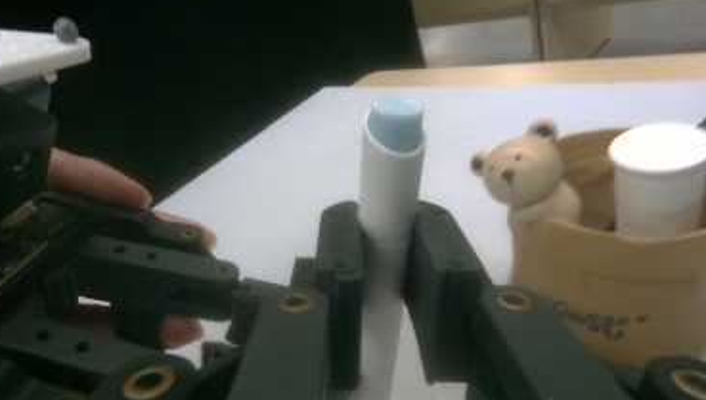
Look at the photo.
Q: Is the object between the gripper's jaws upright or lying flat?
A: It is upright.
Q: How distant is pixel (x=666, y=305) from the bear cup located at (x=630, y=265)? (in cm)
A: 2.1
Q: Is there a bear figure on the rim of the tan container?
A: Yes, there is a small bear figure on its rim.
Q: In this image, which is closer: pixel (x=527, y=284) or pixel (x=39, y=368)?
A: pixel (x=39, y=368)
Q: In terms of distance to the camera, which is greater: pixel (x=339, y=219) or pixel (x=310, y=165)?
A: pixel (x=310, y=165)
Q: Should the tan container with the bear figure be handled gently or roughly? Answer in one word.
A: Gently
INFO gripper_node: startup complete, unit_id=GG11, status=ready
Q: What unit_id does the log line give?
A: The log line gives the unit_id as GG11.
